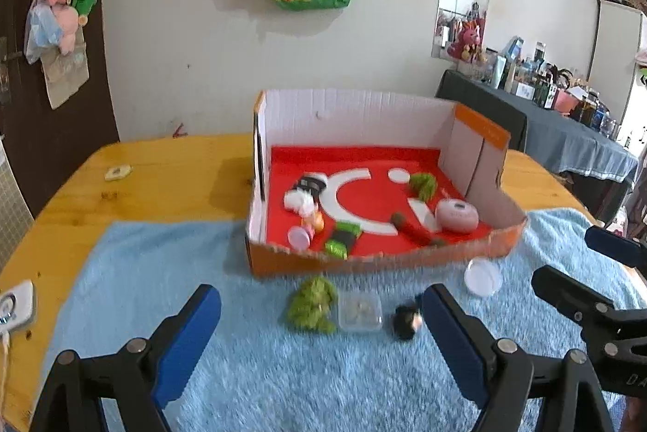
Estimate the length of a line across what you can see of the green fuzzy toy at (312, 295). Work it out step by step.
True size ≈ 4.2 cm
Edges: (309, 332), (314, 276)
Size in the image = √((314 - 309)² + (332 - 276)²) = 56 px
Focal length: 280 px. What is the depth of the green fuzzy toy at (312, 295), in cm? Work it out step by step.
Depth = focal length · true size / size in the image = 280 · 4.2 / 56 = 21.0 cm
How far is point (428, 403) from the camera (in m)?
0.156
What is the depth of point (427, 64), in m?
1.253
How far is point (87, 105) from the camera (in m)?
0.946
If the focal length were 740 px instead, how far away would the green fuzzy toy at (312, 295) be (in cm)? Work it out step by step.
Depth = focal length · true size / size in the image = 740 · 4.2 / 56 = 55.5 cm
